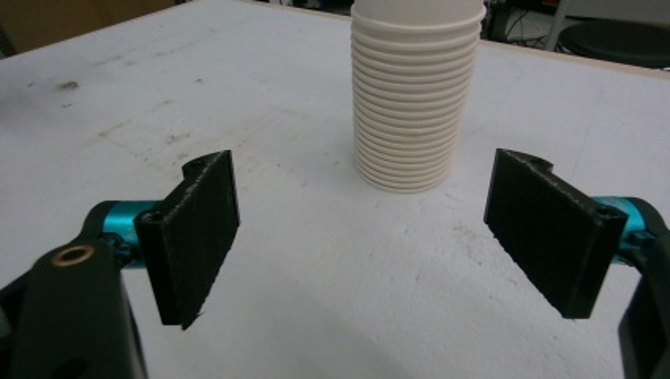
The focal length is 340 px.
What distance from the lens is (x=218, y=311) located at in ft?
0.586

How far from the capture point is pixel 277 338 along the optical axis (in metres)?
0.167

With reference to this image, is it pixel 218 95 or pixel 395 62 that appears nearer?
pixel 395 62

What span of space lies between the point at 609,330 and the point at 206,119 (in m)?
0.327

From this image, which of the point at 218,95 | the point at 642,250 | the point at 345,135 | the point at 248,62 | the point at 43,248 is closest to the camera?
the point at 642,250

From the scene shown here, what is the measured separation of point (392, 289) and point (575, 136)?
0.209 m

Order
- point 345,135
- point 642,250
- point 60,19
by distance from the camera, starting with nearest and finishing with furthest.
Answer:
point 642,250, point 345,135, point 60,19

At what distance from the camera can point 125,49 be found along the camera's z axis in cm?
47.3

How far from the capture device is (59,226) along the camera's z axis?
0.756 ft

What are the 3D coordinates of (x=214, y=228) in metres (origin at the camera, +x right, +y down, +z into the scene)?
(-0.033, 0.011, 0.094)

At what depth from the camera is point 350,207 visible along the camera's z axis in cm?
22.8

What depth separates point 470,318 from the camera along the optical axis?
16.9cm

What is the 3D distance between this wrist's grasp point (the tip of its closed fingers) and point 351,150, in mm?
165

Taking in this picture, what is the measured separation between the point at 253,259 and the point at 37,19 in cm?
197.5

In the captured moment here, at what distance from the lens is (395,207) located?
0.226m

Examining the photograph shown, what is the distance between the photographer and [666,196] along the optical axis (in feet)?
0.724

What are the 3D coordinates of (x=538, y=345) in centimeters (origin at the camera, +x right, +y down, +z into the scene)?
(9.4, 7.2, 15.8)

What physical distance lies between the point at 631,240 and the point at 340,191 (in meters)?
0.175

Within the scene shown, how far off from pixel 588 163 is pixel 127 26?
25.53 inches

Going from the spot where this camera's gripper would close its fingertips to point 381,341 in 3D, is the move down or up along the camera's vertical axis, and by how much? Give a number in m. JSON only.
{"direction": "down", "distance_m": 0.066}

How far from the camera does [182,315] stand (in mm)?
76

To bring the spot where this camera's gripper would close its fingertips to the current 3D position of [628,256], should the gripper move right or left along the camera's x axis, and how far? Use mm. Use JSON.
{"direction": "right", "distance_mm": 56}

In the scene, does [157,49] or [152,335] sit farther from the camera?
[157,49]

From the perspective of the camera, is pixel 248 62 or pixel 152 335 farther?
pixel 248 62

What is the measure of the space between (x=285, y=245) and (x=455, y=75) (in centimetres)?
13.7

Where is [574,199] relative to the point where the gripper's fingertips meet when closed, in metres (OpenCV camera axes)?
(0.046, -0.004, -0.034)

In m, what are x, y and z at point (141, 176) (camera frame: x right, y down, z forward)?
(-0.150, -0.010, 0.265)
